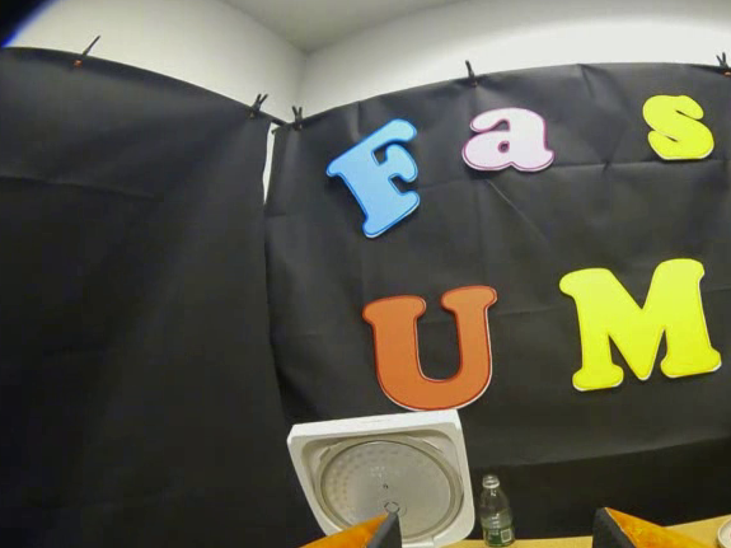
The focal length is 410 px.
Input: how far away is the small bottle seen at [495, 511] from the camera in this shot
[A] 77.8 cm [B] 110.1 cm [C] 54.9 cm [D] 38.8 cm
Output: [C] 54.9 cm
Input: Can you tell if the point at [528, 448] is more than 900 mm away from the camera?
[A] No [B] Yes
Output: [A] No
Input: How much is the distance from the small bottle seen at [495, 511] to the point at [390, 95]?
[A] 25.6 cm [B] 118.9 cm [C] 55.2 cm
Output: [B] 118.9 cm
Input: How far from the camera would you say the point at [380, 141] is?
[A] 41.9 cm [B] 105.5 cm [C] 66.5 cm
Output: [B] 105.5 cm
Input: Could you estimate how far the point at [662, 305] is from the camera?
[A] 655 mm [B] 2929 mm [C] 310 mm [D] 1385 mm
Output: [A] 655 mm
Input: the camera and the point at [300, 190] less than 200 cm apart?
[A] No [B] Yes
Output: [B] Yes
